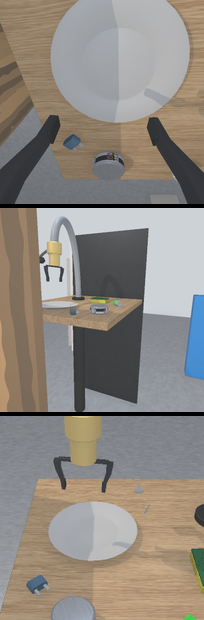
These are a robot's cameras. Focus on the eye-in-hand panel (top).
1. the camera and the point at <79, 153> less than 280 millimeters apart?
no
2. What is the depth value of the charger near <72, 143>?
In camera coordinates, the charger near <72, 143> has a depth of 12.7 inches.
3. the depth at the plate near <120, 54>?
Looking through the camera, the plate near <120, 54> is about 8.8 inches away.
